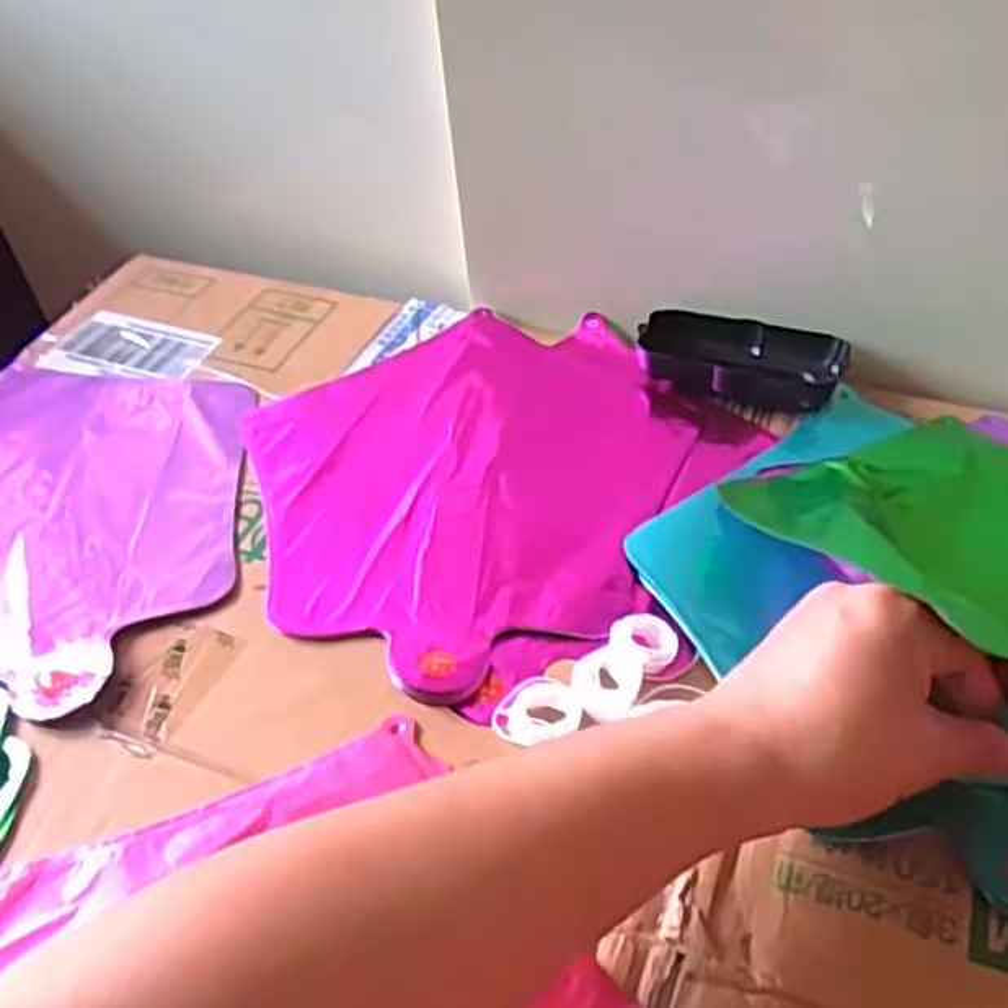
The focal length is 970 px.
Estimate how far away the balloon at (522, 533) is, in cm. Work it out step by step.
Edges: (243, 444), (772, 444)
Physical size ~ 27.2 cm
Size in pixels = 772 - 243 = 529 px
Depth = focal length * physical size / size in pixels = 970 * 27.2 / 529 = 49.9 cm
